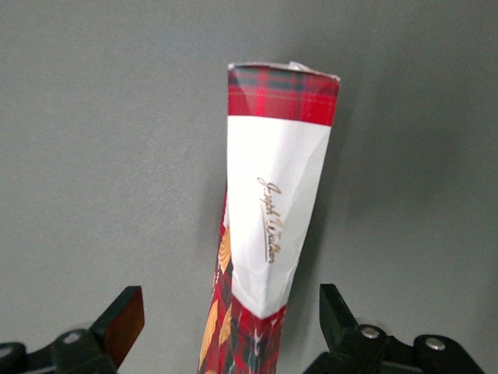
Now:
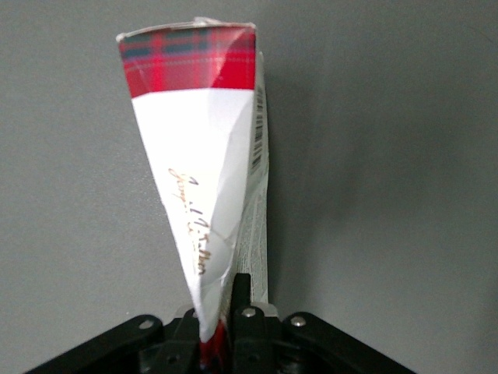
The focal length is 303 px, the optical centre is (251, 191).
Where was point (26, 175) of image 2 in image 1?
[58, 182]
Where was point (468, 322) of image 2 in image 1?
[459, 324]
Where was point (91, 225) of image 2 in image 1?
[114, 228]
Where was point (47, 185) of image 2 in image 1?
[76, 191]
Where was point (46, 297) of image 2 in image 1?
[71, 292]
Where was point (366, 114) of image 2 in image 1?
[368, 133]
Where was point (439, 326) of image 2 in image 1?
[431, 327]
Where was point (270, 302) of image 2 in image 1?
hidden
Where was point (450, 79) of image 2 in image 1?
[446, 103]
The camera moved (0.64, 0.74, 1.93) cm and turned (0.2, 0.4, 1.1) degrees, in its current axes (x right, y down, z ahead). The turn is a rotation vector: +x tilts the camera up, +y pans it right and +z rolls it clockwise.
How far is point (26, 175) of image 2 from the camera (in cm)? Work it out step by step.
In image 1: (58, 182)
Lens distortion: small
Corrected for the turn = (58, 182) rotated by (-0.2, -0.4, -1.1) degrees = (55, 187)
Parallax in x = 55 - 26 = 29 px
Pixels from centre = 55 - 251 = -196 px
Depth = (focal length * move right - pixels from centre * move ahead) / parallax = (303 * 0.64 - (-196) * 1.93) / 29 = (193.92 - (-378.28)) / 29 = 572.2 / 29 = 19.7 cm
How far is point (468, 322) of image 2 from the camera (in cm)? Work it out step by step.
In image 1: (459, 324)
Lens distortion: small
Corrected for the turn = (459, 324) rotated by (-0.2, -0.4, -1.1) degrees = (459, 321)
Parallax in x = 459 - 468 = -9 px, too small to triangulate
Depth ≈ 22.3 cm
